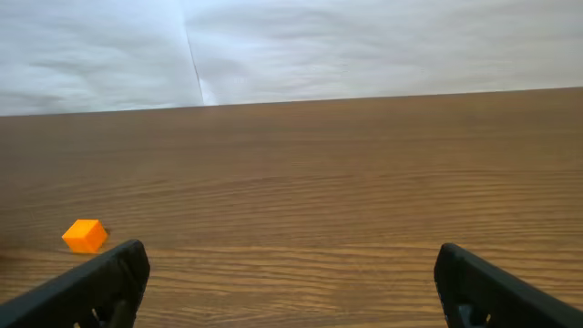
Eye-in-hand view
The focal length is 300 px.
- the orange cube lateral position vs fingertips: Left by 226 mm
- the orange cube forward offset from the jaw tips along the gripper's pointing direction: 171 mm
